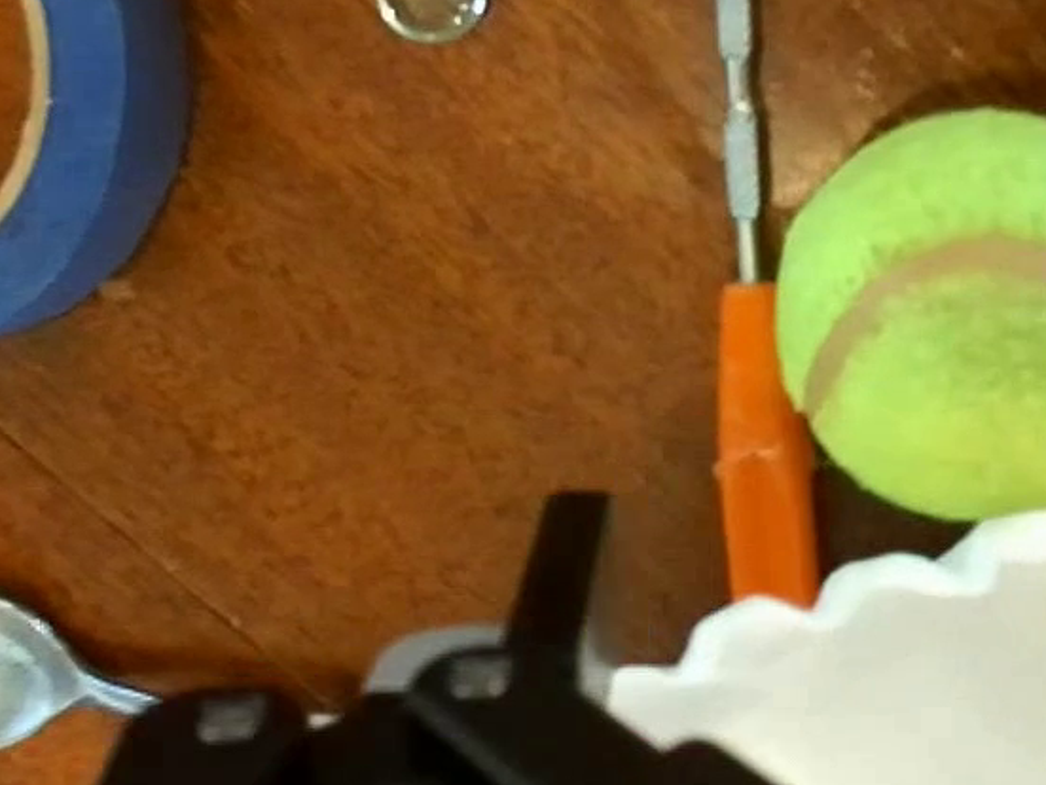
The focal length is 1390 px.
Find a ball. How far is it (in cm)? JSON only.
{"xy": [982, 277], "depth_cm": 18.8}
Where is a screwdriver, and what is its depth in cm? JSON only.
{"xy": [762, 438], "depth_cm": 24.4}
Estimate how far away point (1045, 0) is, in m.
0.232
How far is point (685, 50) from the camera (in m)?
0.243
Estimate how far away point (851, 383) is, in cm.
20.0
